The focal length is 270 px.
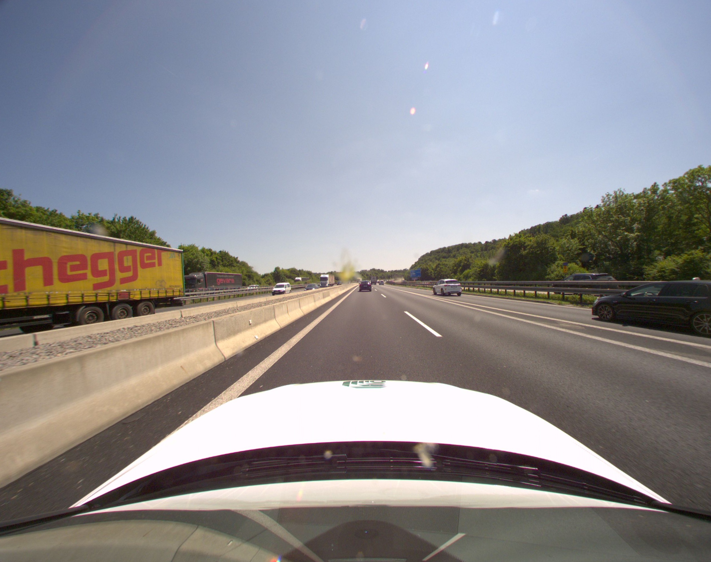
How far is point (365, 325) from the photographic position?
31.0ft

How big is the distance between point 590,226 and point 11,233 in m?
73.1

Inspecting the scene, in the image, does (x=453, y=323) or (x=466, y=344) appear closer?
(x=466, y=344)

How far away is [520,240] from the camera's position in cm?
4943

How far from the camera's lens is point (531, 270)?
45.8 meters

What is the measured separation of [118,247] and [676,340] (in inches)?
785

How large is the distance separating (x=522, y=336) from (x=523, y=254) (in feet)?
161

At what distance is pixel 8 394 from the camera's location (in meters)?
2.22

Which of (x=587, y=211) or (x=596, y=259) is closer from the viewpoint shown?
(x=587, y=211)

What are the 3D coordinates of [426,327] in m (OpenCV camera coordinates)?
(2.17, 1.55, 8.71)

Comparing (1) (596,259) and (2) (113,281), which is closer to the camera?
(2) (113,281)

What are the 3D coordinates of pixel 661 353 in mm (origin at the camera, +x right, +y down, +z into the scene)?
(6006, 1460, 5301)

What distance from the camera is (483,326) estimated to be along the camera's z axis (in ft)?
28.4

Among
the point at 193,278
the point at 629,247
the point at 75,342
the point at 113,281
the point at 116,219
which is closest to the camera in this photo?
the point at 75,342

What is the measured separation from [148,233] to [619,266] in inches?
3522

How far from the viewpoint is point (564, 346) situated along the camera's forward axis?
590cm

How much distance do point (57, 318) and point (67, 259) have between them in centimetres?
322

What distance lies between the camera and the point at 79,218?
4285 cm

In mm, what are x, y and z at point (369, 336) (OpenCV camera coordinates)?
(266, 1562, 7436)

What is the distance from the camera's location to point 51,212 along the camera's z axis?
3804 centimetres

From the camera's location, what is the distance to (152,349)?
3727 mm

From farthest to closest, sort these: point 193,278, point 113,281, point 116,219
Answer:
point 116,219 → point 193,278 → point 113,281

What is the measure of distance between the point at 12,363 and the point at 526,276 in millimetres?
54861
